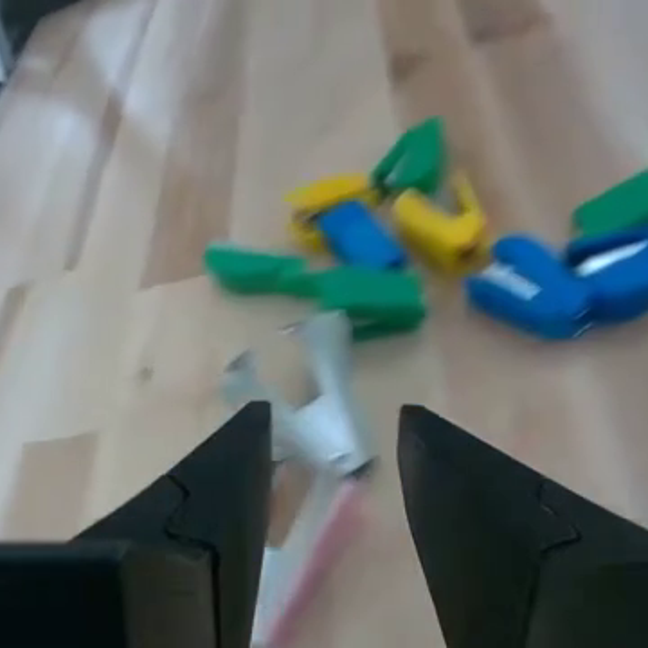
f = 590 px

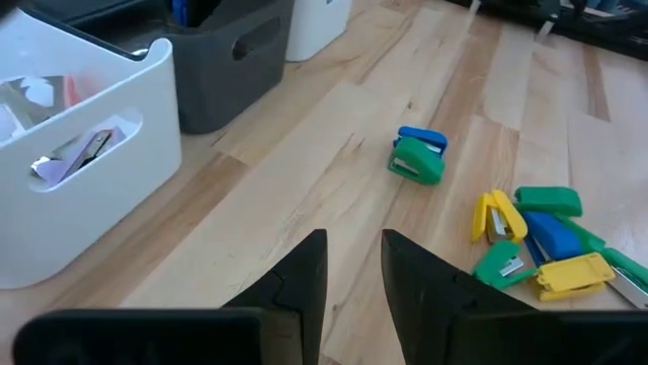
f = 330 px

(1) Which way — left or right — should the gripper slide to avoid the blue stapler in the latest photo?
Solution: left
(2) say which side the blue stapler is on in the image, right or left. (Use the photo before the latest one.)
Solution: right
